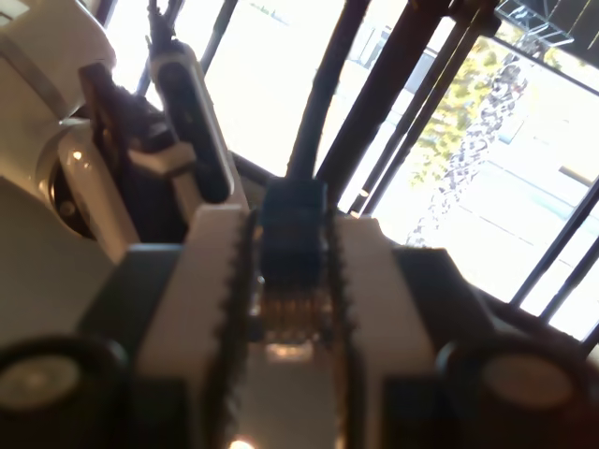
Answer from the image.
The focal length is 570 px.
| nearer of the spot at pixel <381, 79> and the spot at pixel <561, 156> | spot at pixel <381, 79> |
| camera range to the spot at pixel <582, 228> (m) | 3.35 |
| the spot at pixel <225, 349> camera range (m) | 0.08 |
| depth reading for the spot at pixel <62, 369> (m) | 0.07 |
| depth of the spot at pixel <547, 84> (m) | 3.14 |
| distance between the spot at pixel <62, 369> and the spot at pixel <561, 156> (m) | 3.56 |
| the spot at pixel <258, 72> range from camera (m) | 3.58 |
